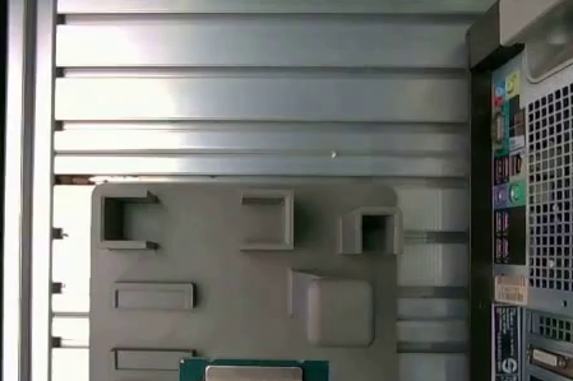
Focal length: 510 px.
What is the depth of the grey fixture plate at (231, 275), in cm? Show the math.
Physical size: about 21.6 cm
Opposite edges: (91, 323), (395, 321)
Apparent size = sqrt((395 - 91)^2 + (323 - 321)^2) = 304 px
Depth = focal length * physical size / apparent size = 510 * 21.6 / 304 = 36.2 cm
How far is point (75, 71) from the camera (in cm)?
37.3
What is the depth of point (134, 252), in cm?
36.2
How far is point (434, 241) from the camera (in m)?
0.361
